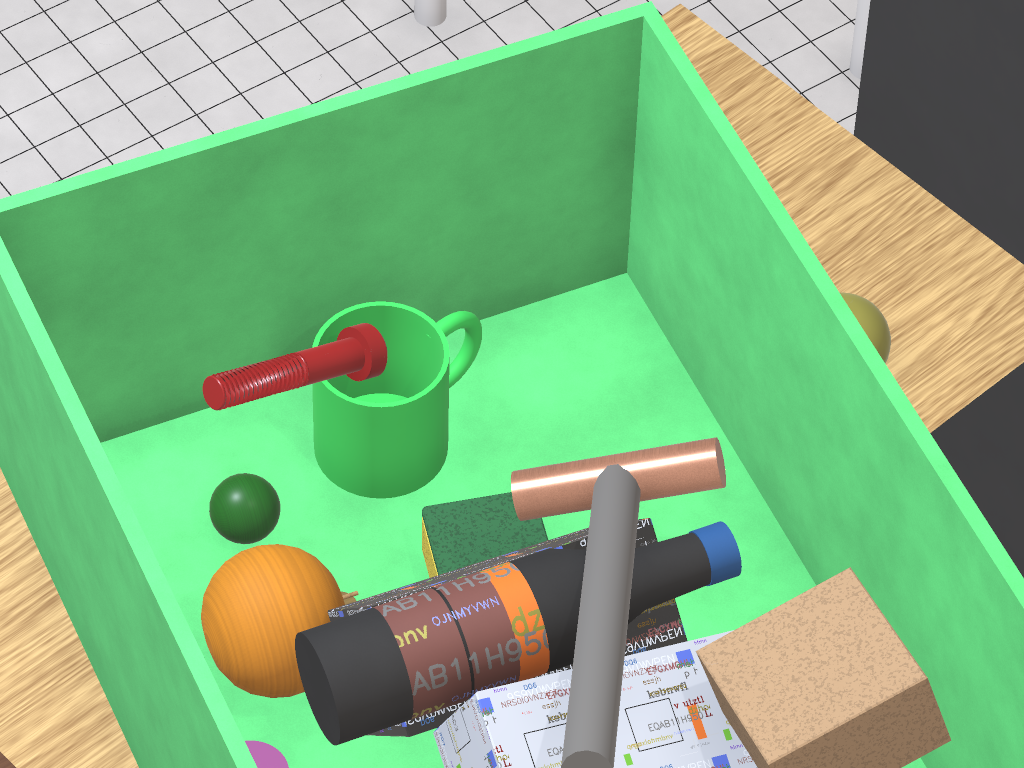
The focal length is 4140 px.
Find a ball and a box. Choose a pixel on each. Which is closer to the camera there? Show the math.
Ball: pixel (244, 508), depth ≈ 229.9 cm
Box: pixel (824, 684), depth ≈ 200.5 cm
Compare the depths: 200.5 < 229.9
Closer: box
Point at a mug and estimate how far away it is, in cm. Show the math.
Position in the image: (394, 406)
Edge pixels: (378, 497), (401, 304)
Span in the image = √((401 - 378)² + (497 - 304)²) = 194 px
True span ≈ 11.1 cm
Distance from the camera = focal length × true span / span in the image = 4140 × 11.1 / 194 = 236.9 cm
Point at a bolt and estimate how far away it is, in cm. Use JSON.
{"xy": [301, 368], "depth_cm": 227.3}
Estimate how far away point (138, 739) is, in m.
2.208
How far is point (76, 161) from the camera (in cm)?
347.6
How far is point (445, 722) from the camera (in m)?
2.081
